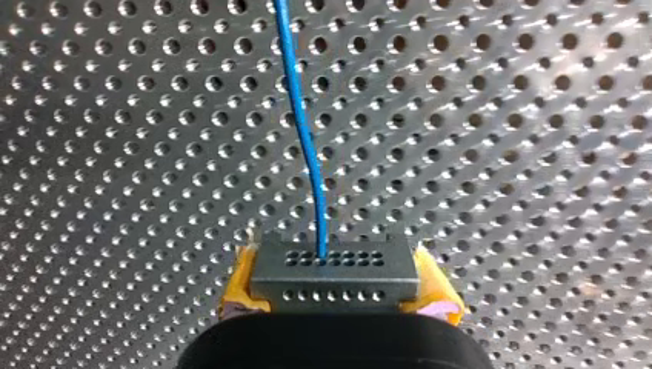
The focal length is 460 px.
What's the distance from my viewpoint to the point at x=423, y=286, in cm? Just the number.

12.7

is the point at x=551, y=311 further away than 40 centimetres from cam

nope

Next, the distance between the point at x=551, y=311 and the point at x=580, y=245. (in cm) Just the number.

5.2

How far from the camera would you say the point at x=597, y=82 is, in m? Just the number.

0.228

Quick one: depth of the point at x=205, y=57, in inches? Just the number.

9.8

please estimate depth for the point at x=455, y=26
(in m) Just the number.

0.225

